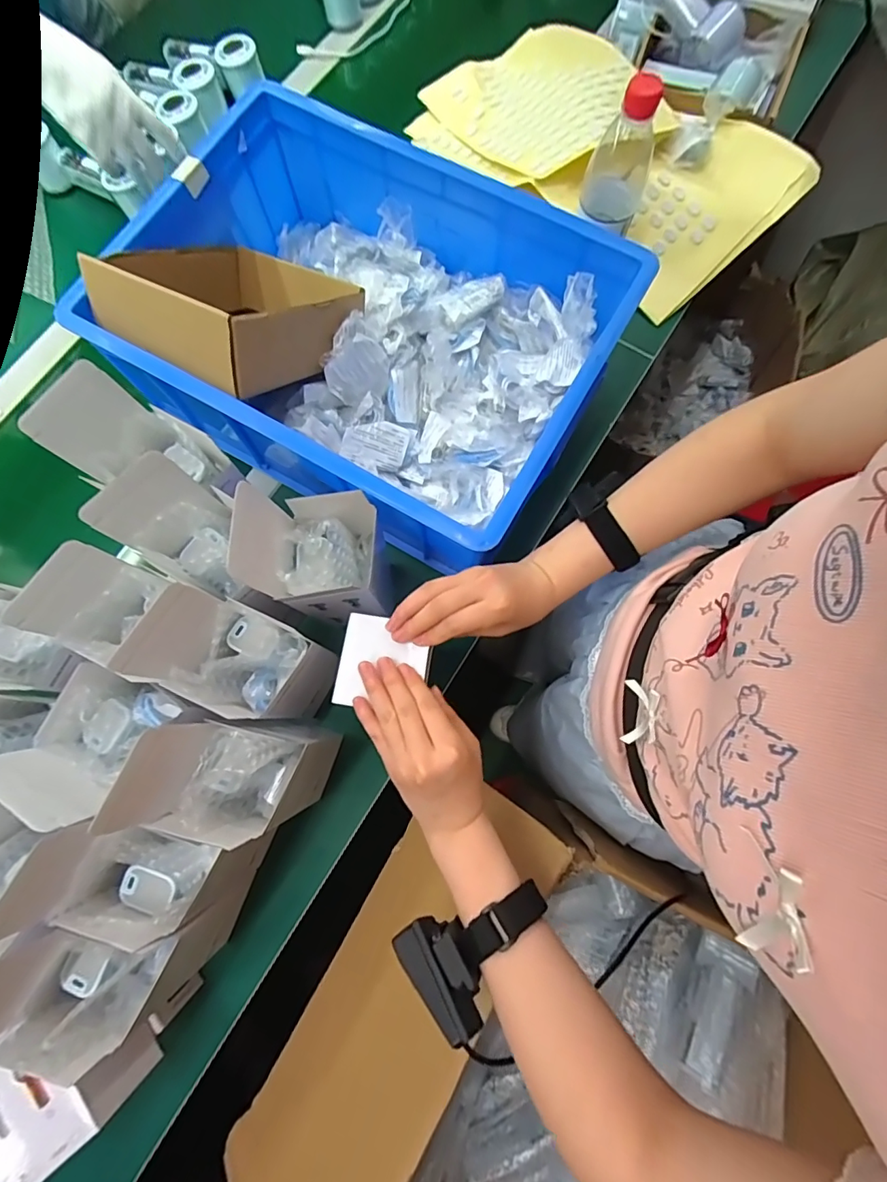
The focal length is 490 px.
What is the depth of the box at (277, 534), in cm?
40.6
